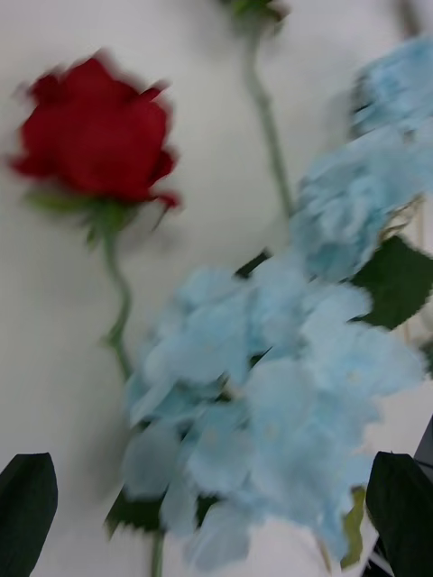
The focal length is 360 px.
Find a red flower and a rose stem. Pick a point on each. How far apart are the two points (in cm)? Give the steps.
Red flower: pixel (89, 129), depth: about 15.9 cm
Rose stem: pixel (253, 81), depth: about 31.1 cm
Difference in the image plane: about 14.4 cm
Depth difference = 31.1 - 15.9 = 15.2 cm
Distance = sqrt(difference in the image plane^2 + depth difference^2) = sqrt(14.4^2 + 15.2^2) = 20.9 cm
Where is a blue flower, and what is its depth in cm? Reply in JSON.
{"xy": [343, 209], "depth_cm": 26.7}
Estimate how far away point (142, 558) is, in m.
0.21
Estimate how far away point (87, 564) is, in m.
0.20
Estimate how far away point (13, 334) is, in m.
0.19
